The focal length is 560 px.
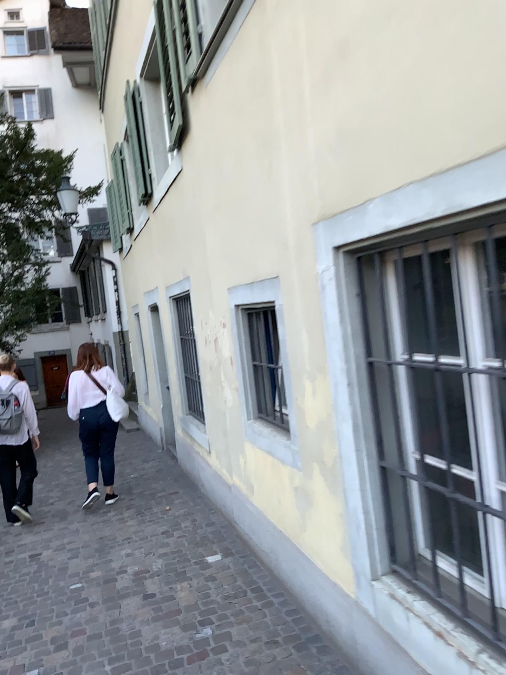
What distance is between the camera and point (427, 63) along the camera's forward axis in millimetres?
1530

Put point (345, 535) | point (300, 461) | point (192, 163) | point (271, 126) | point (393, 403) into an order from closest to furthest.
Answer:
point (393, 403) < point (345, 535) < point (271, 126) < point (300, 461) < point (192, 163)

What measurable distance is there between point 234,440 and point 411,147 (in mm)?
2932

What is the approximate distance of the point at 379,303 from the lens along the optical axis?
2244 mm

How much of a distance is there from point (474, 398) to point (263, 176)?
1.63m

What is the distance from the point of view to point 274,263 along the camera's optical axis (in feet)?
9.50

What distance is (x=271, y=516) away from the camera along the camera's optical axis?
351 cm

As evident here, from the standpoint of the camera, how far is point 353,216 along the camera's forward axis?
203cm

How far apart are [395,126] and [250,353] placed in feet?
7.32

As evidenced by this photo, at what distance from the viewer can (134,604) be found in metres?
3.38

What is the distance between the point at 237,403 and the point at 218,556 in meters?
1.07

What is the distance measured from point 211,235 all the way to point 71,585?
260cm

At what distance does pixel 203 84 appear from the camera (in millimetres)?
3791

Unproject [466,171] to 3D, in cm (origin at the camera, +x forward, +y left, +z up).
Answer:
(146, -56, 41)

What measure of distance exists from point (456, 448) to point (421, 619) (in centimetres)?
61

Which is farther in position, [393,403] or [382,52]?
[393,403]

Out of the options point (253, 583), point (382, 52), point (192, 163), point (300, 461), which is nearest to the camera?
point (382, 52)

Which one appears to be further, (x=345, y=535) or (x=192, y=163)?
(x=192, y=163)

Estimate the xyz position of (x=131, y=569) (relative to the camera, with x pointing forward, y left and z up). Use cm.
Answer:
(390, 83, -166)

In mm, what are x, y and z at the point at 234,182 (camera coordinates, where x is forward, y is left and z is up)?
(3377, 104, 892)

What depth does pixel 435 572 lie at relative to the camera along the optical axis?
2.10 m

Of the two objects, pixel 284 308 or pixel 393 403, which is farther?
pixel 284 308

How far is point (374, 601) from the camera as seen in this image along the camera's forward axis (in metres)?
2.25
